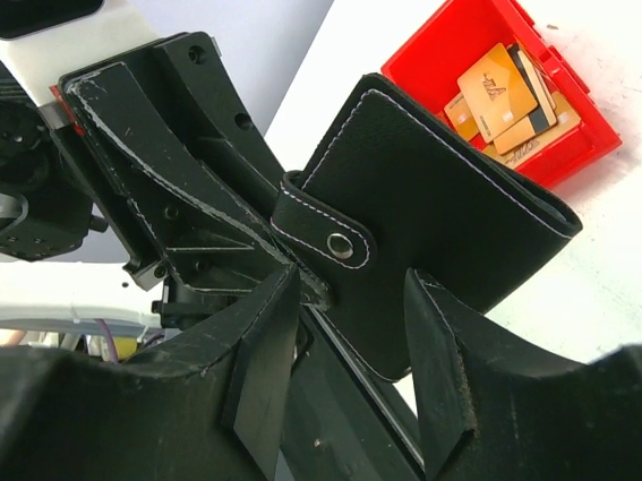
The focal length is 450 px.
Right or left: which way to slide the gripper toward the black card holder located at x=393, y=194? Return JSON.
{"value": "right"}
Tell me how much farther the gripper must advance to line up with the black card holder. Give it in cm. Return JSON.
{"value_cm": 0.8}
